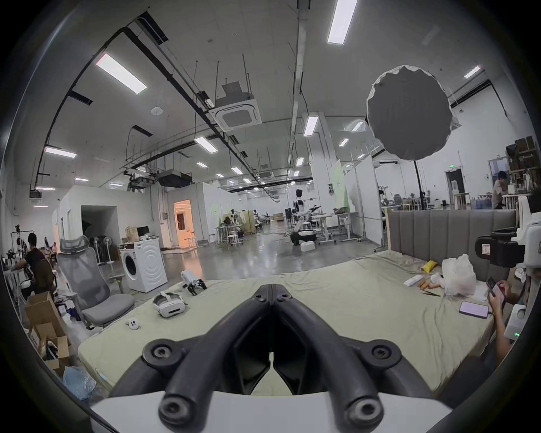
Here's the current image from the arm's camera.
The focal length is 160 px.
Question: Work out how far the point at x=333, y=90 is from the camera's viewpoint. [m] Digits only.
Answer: 4.36

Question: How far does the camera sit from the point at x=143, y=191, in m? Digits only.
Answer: 6.21

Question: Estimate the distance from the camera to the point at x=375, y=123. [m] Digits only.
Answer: 0.96

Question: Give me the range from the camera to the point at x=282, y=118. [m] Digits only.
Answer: 6.11

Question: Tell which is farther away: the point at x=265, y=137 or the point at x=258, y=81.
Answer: point at x=265, y=137

